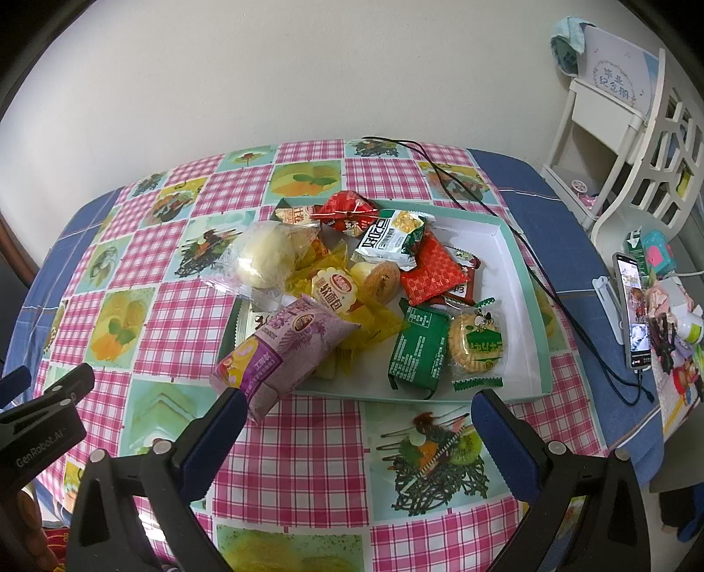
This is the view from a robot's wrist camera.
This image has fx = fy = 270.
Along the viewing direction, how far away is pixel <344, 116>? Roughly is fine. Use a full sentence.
The depth of pixel <344, 116> is 0.43 m.

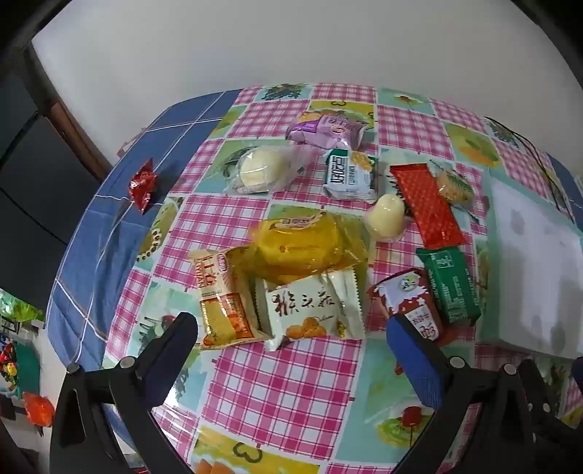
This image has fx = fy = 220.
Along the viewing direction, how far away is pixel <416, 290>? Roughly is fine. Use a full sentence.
The depth of pixel <416, 290> is 0.16 m.

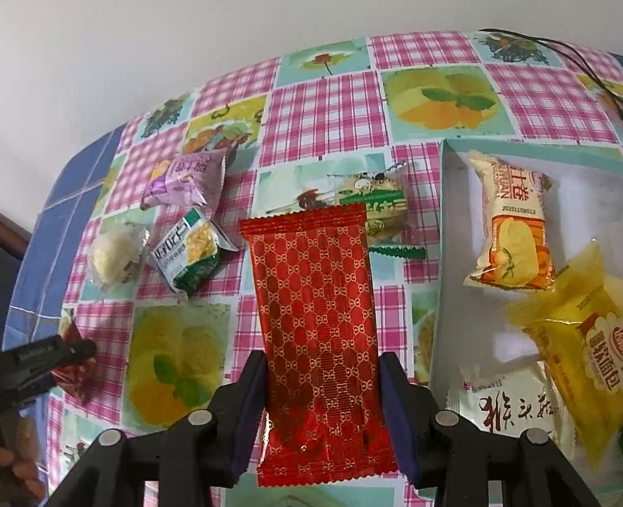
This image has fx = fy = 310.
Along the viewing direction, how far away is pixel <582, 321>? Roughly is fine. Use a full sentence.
The depth of pixel <582, 321> is 0.11 m.

